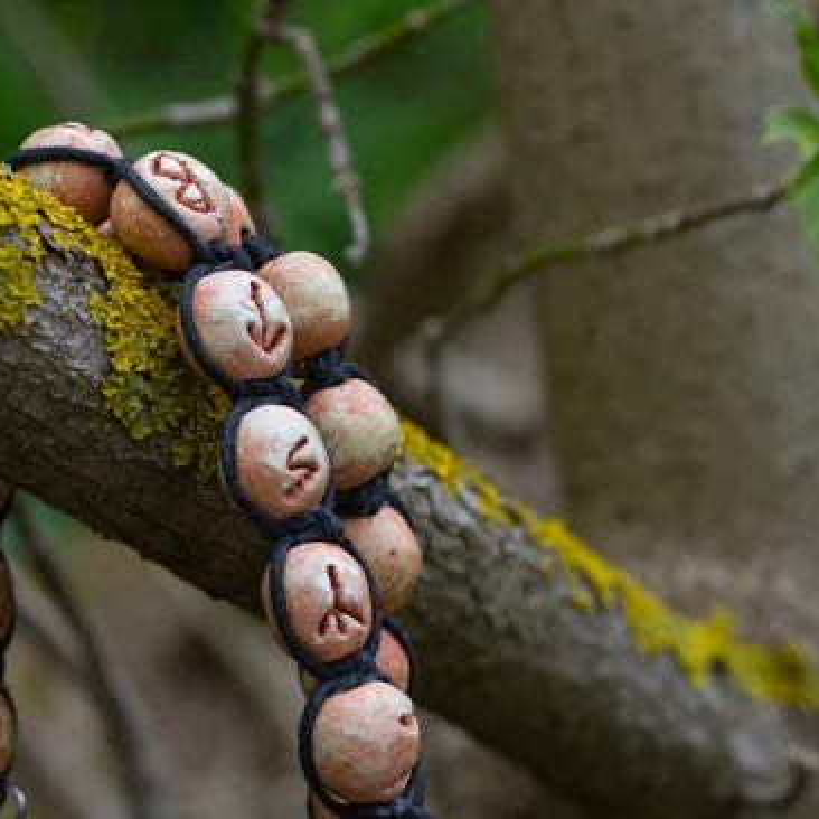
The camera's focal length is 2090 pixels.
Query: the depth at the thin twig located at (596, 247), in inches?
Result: 13.0 in
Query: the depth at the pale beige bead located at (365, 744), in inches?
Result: 9.6 in
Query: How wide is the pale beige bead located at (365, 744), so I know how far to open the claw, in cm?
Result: 1.4 cm
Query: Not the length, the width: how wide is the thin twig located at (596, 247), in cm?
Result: 0.4 cm
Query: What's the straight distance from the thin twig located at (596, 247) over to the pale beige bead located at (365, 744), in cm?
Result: 11.7 cm
